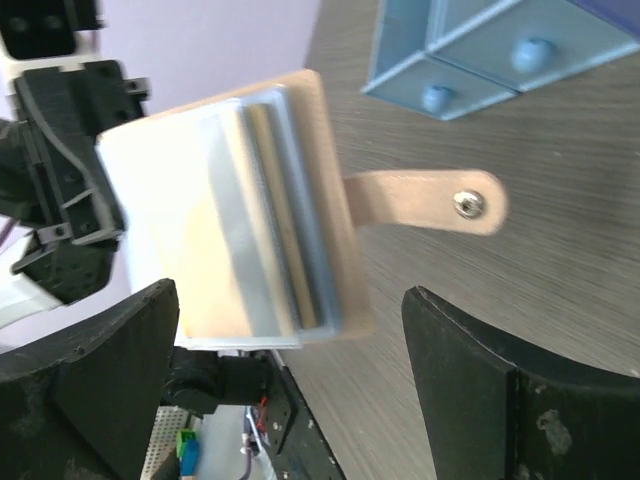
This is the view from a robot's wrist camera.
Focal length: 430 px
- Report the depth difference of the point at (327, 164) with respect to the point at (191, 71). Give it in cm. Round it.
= -55
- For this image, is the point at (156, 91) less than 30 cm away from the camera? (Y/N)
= N
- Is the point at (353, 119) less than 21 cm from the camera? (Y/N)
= N
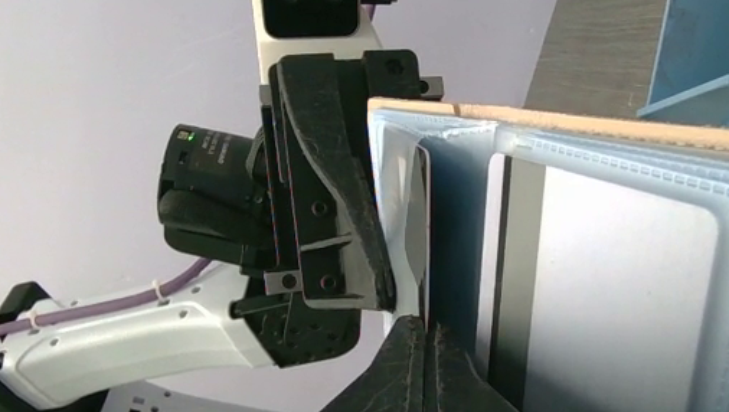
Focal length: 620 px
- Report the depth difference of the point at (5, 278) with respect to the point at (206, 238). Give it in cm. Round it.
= 44
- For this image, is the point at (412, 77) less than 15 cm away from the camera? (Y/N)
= N
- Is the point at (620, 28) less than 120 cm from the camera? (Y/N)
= Y
